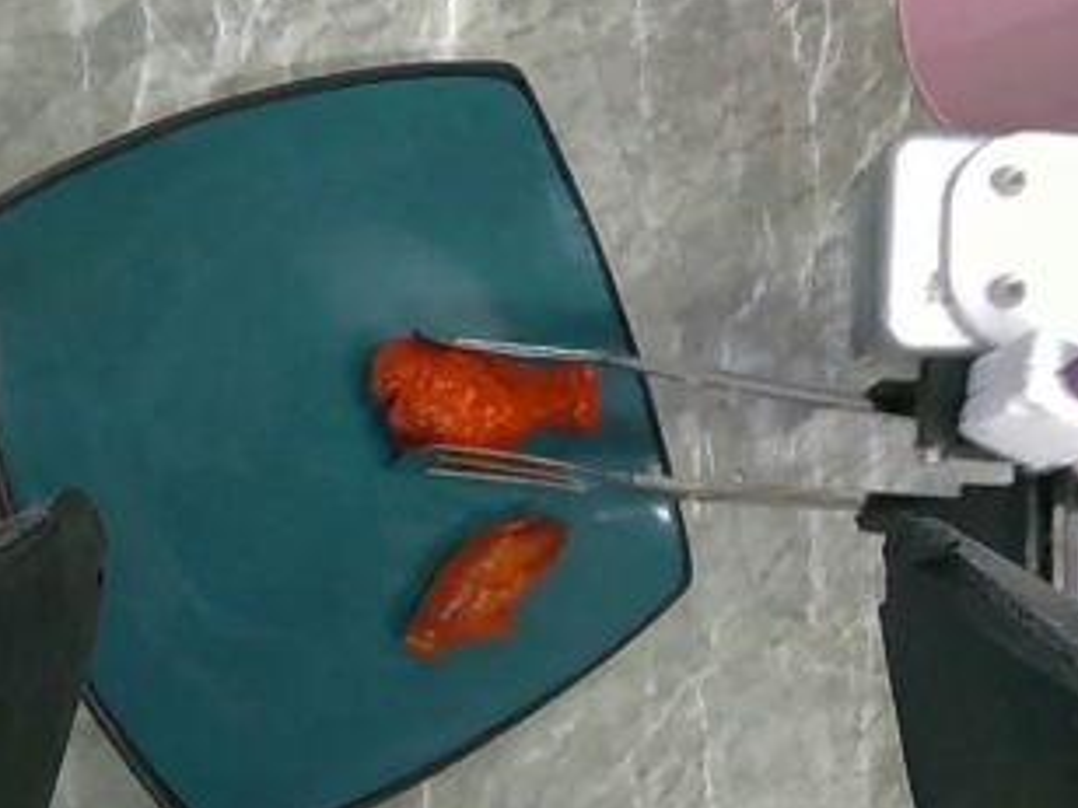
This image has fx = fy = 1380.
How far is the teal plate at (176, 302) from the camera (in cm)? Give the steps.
True span ~ 18.6 cm
Edges: (187, 113), (462, 753)
Span in the image = sqrt((462 - 187)**2 + (753 - 113)**2) = 697 px
Distance = focal length * true span / span in the image = 1380 * 18.6 / 697 = 36.8 cm
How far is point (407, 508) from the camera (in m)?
0.379
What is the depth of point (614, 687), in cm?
43.0
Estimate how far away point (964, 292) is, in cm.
23.1
